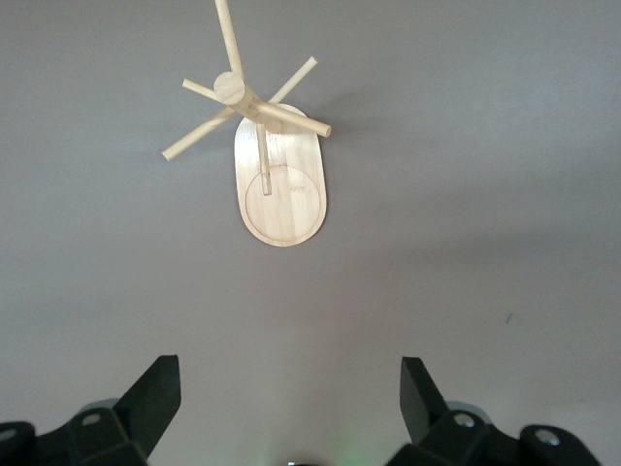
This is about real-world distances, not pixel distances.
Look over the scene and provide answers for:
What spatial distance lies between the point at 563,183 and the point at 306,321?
18.54 inches

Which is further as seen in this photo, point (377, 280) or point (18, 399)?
point (18, 399)

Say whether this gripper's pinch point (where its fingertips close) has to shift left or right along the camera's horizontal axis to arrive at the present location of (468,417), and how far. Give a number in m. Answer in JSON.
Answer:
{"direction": "right", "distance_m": 0.054}

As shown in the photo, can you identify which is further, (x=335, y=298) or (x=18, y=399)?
(x=18, y=399)

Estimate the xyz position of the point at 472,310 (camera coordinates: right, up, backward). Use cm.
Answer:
(26.7, -12.3, -63.0)

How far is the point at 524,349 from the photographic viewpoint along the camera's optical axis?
64.1 centimetres

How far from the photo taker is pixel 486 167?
0.59 metres

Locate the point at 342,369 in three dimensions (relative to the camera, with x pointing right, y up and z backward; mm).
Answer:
(50, -231, -656)

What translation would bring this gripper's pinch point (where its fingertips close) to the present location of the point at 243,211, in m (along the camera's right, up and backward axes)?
(-0.101, 0.103, -0.432)

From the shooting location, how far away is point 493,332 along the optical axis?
637 millimetres

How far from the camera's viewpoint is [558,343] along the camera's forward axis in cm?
63.8

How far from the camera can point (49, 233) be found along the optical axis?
621mm

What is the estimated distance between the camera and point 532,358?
644mm

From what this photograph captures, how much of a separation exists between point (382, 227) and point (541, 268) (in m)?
0.27

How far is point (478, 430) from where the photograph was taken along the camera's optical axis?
10.1 centimetres

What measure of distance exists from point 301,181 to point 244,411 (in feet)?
1.39

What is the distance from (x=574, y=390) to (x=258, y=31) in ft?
2.61

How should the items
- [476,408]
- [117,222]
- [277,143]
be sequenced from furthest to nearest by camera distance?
[476,408], [117,222], [277,143]

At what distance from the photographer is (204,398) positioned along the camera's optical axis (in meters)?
0.67

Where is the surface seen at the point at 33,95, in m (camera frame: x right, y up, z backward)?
(-0.436, 0.220, -0.581)

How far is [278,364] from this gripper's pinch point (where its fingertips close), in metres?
0.52

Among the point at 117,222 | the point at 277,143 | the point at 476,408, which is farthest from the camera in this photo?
the point at 476,408

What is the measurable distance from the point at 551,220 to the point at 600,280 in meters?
0.13

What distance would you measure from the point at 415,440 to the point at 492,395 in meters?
0.65

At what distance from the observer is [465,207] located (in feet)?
1.97

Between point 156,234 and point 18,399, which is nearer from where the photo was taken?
point 156,234

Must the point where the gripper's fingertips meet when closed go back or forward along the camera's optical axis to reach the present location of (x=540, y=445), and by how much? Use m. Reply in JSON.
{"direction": "back", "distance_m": 0.071}
